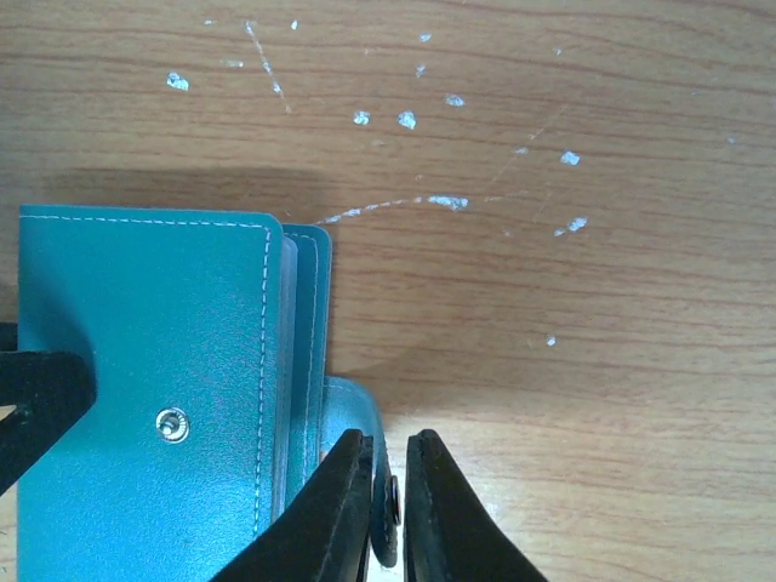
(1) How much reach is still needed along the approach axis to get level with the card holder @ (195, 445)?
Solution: Roughly 1.3 cm ahead of the tips.
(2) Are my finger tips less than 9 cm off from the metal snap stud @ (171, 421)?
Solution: Yes
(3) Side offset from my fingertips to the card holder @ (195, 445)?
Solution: 4.8 cm to the left.
